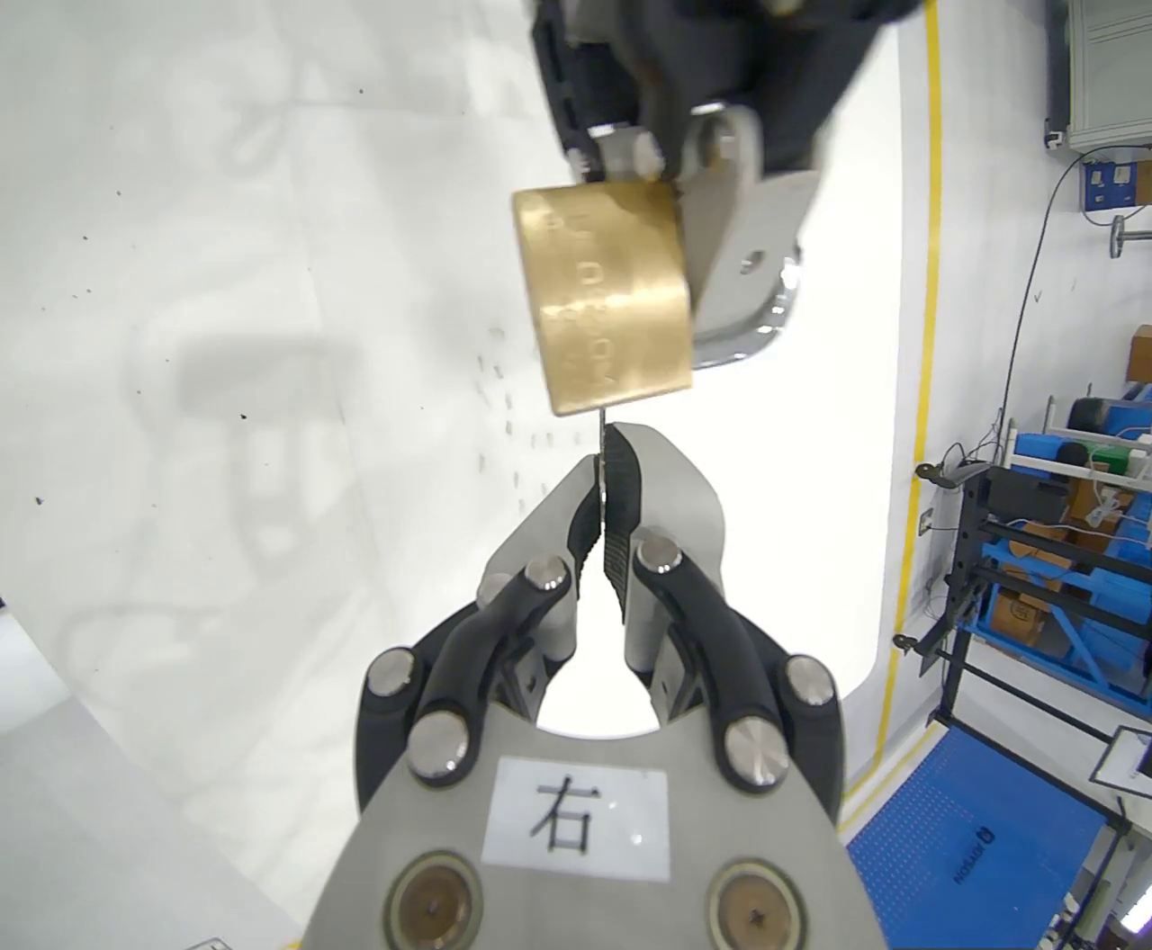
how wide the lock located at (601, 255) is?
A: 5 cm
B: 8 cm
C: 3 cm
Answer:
C
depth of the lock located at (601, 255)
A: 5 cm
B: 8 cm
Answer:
B
